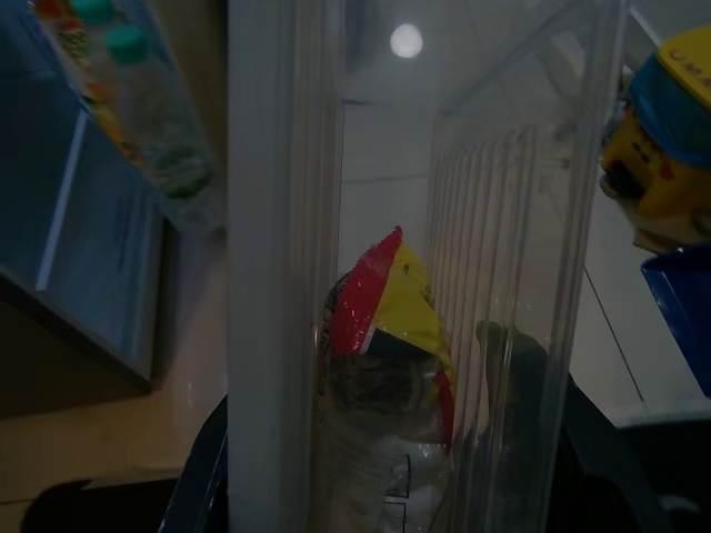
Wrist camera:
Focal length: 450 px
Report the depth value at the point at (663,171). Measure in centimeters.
86.2 centimeters
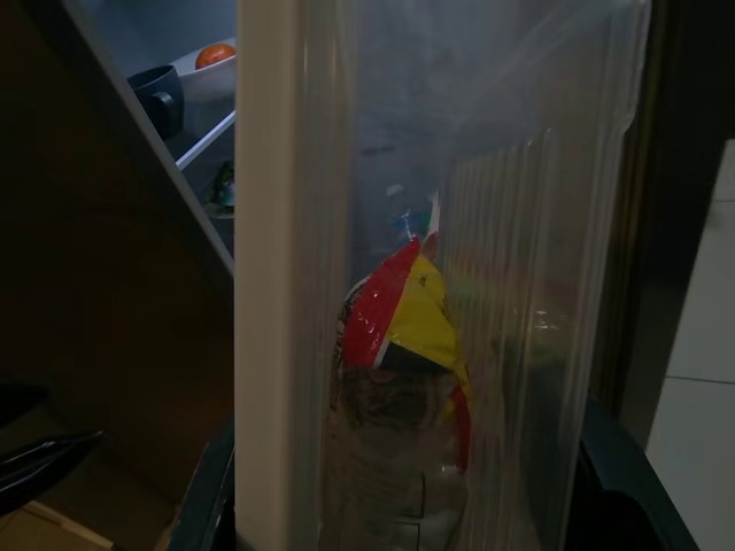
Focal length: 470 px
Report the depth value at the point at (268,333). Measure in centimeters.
6.4 centimeters
